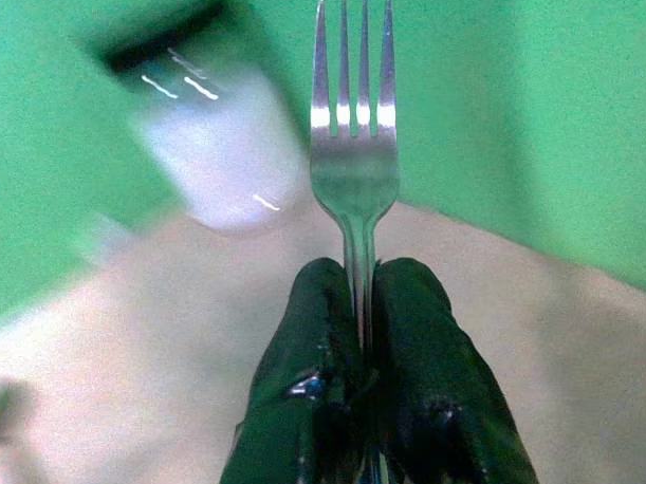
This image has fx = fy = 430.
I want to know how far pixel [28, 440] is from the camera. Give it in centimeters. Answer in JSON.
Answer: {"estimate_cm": 27.0}
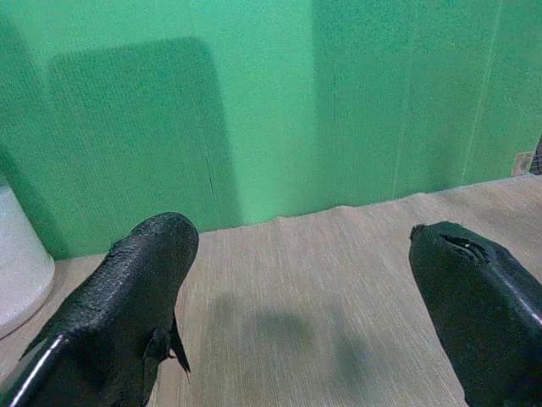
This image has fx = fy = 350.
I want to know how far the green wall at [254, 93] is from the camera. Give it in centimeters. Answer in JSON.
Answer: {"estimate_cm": 30.6}
